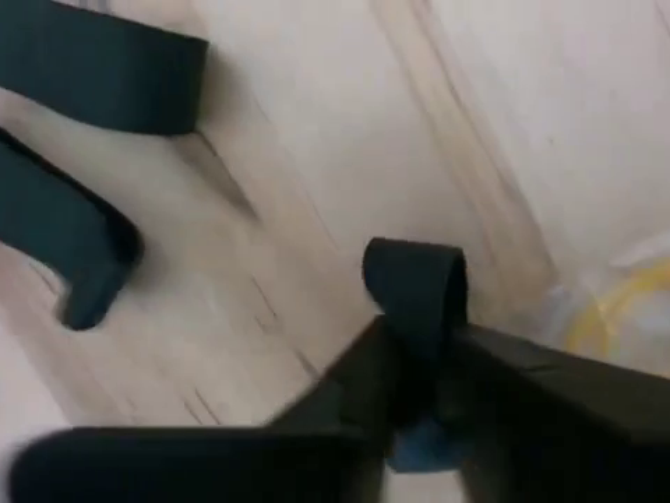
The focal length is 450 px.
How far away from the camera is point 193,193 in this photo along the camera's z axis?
11.4cm

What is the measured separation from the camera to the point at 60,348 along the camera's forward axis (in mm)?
128

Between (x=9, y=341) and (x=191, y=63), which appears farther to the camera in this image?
(x=9, y=341)

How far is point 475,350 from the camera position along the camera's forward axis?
71 mm

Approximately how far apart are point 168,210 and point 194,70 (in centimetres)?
3.6

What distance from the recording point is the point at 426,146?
0.338 feet

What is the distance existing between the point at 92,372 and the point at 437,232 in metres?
0.101

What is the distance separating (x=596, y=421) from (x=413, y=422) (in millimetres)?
50

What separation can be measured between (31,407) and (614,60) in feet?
0.571

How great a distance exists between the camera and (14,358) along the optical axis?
0.131 m

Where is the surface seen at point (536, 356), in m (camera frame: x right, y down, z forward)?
(0.029, 0.015, 0.063)

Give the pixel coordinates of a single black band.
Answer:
[418, 285]

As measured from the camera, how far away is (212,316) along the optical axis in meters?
0.119

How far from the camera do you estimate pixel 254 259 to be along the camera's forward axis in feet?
0.376

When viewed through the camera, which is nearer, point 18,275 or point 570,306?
point 570,306

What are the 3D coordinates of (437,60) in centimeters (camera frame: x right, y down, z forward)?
(2.3, -4.2, 10.0)

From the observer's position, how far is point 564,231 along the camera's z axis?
101 millimetres

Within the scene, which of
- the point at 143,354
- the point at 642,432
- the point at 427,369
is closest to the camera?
the point at 642,432
